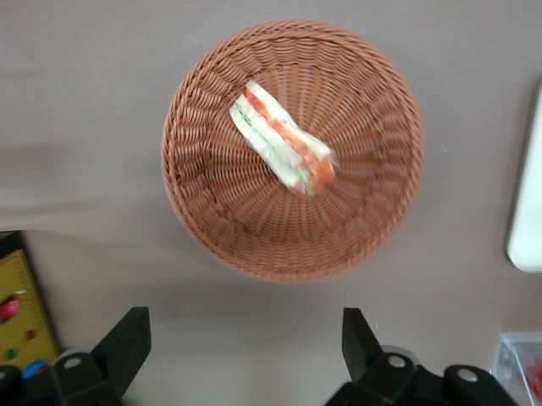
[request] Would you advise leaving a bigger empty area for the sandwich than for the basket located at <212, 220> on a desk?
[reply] no
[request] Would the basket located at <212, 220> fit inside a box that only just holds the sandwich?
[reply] no
